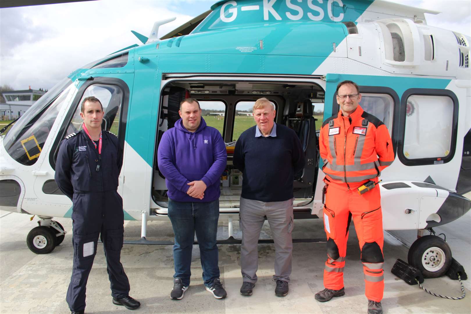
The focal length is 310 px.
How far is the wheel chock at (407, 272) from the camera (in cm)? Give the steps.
Opposite edges: (393, 264), (422, 282)
Real size ≈ 37.8 cm
Apparent size = √((422 − 393)² + (282 − 264)²) = 34 px
Depth = focal length × real size ÷ apparent size = 310 × 37.8 ÷ 34 = 344.6 cm
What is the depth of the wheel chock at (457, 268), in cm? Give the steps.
Opposite edges: (453, 257), (453, 279)
Real size ≈ 25.2 cm
Apparent size = 279 − 257 = 22 px
Depth = focal length × real size ÷ apparent size = 310 × 25.2 ÷ 22 = 355.1 cm
